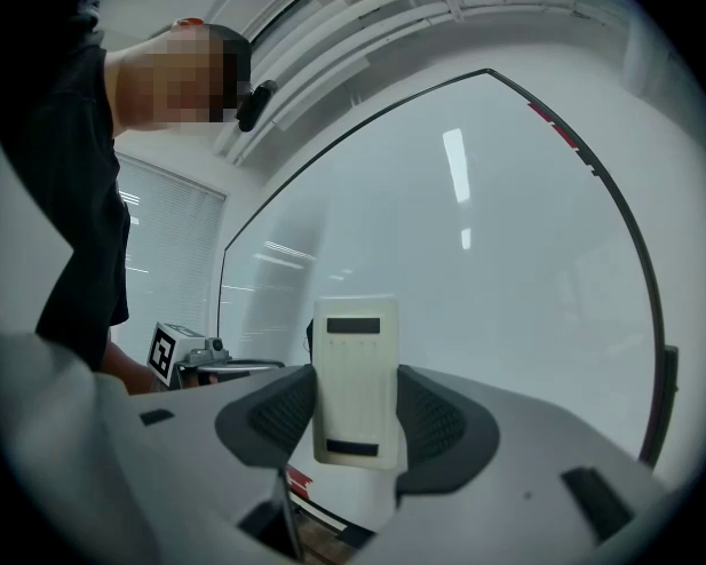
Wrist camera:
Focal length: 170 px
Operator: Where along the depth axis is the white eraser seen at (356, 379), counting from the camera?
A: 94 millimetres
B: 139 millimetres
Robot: A: 94 millimetres
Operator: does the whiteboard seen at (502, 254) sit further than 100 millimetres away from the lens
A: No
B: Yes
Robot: B: Yes
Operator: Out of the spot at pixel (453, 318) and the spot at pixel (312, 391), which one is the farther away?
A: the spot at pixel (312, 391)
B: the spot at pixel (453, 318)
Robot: B: the spot at pixel (453, 318)
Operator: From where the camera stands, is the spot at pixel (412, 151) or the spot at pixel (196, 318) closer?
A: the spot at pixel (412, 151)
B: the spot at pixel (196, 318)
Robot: A: the spot at pixel (412, 151)
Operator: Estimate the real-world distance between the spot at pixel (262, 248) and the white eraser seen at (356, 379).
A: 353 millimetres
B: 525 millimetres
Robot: B: 525 millimetres
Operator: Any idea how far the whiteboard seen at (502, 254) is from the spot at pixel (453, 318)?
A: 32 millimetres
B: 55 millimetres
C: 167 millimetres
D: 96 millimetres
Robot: D: 96 millimetres
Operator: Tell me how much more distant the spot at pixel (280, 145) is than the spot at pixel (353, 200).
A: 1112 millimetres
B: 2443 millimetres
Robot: A: 1112 millimetres
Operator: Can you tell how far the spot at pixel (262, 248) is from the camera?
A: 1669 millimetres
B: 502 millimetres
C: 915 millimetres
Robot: B: 502 millimetres
